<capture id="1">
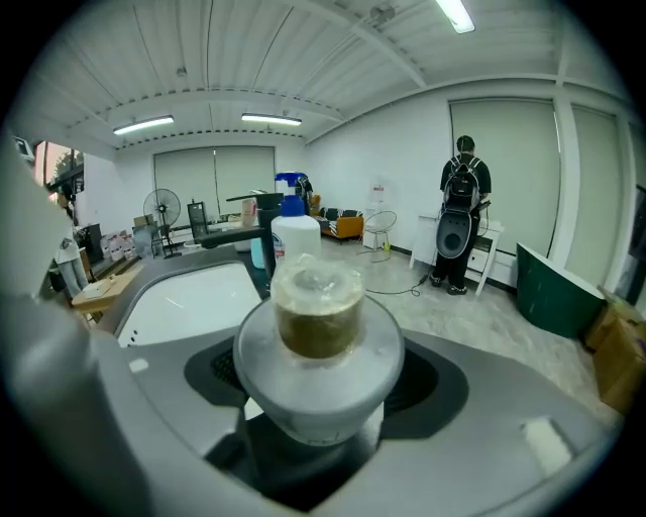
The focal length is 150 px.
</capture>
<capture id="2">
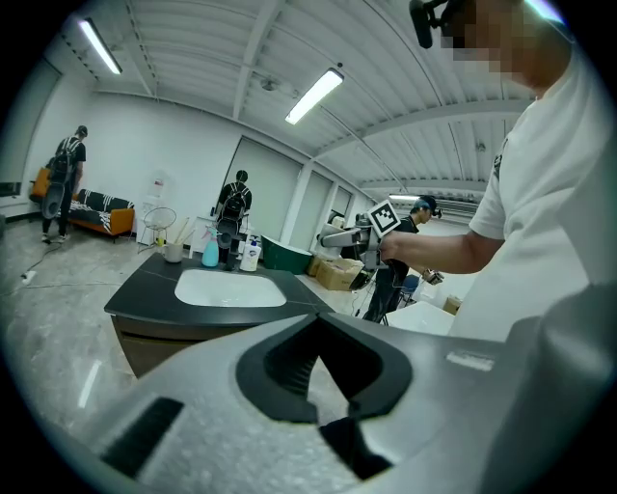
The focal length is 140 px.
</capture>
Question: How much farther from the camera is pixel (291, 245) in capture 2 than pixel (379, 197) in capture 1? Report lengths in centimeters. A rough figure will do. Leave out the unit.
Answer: 124

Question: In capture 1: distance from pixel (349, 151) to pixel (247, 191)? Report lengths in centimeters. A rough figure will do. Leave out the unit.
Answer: 310

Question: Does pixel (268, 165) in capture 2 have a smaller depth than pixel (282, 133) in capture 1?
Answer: Yes.

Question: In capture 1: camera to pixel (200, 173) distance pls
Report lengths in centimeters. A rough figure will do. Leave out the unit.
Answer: 324

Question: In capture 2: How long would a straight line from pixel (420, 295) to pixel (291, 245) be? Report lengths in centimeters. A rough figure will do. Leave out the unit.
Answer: 367

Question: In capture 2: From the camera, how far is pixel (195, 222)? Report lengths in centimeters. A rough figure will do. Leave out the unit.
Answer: 207

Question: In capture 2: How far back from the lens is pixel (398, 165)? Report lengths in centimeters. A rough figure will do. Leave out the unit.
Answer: 257

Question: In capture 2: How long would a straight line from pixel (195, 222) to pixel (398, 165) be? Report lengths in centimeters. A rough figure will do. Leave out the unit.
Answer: 404

